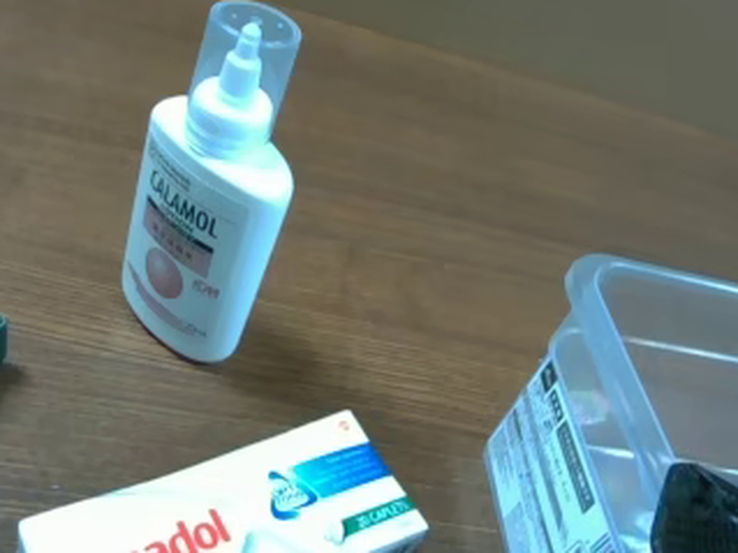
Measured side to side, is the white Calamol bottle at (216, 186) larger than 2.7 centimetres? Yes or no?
Yes.
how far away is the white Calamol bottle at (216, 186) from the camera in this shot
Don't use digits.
Twenty-five centimetres.
